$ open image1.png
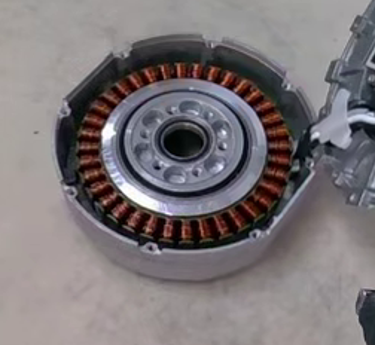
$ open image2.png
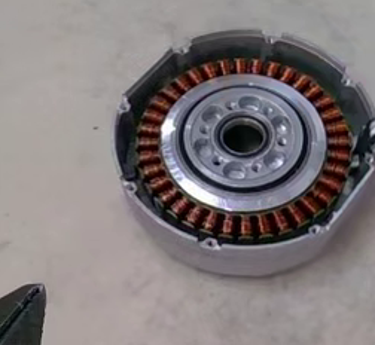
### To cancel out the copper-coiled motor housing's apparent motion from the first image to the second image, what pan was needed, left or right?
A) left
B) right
B

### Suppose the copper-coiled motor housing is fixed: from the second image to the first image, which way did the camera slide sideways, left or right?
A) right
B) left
A

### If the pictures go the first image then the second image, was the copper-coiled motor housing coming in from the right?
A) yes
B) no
B

